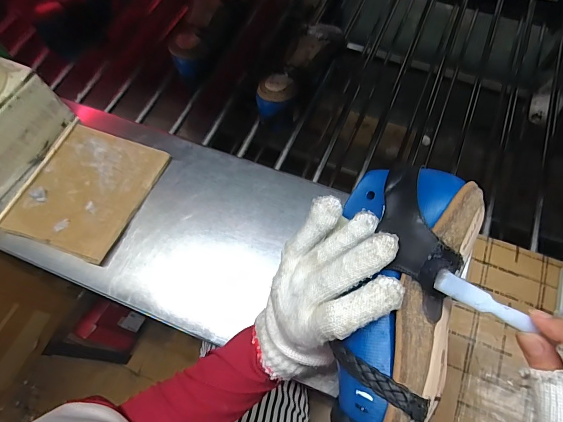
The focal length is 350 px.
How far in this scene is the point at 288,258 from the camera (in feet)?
0.872

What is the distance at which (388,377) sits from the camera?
20.3 cm

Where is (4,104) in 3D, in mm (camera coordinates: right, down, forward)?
(-355, -137, 489)

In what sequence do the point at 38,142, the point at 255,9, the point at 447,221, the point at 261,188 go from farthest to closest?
the point at 255,9 > the point at 38,142 > the point at 261,188 > the point at 447,221

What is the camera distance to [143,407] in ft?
1.113

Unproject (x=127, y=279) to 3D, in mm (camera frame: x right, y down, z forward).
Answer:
(-187, 85, 453)

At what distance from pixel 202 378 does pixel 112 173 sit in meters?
0.319

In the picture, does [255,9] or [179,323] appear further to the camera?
[255,9]

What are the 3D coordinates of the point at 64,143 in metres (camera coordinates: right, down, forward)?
(-0.317, -0.100, 0.551)

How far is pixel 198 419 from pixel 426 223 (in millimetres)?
260

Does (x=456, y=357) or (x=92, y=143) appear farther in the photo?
(x=92, y=143)

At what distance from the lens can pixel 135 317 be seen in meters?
1.107

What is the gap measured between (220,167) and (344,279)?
32.9 cm

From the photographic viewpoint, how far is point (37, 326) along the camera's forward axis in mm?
774

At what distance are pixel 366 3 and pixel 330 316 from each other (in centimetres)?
112.4

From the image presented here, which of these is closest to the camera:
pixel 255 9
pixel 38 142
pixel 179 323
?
pixel 179 323

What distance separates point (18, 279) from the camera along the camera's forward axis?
683 mm

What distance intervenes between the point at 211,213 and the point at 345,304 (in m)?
0.296

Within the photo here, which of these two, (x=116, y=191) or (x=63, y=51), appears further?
(x=63, y=51)

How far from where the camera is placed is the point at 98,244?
0.469 meters

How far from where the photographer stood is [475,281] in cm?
39.3

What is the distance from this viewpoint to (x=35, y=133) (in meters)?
0.532

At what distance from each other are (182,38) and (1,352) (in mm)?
667
